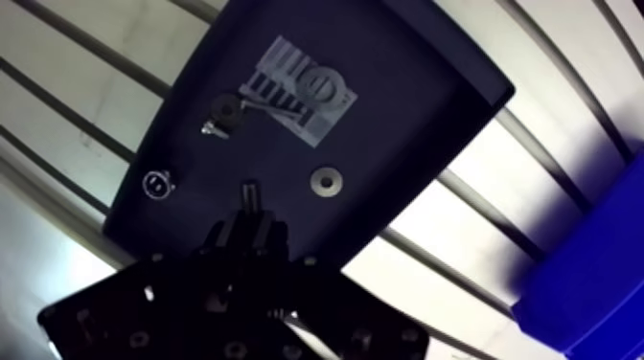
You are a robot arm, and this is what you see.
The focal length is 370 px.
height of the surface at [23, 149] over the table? Its height is 0.0 inches.
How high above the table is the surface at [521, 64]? Its height is 0.0 inches.
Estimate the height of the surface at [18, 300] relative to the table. Its height is 0.6 inches.
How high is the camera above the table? The camera is at 7.5 inches.
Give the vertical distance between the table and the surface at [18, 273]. Its height is 0.6 inches.
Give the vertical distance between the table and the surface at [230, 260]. It's 3.1 inches up.
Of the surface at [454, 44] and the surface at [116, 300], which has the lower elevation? It's the surface at [454, 44].
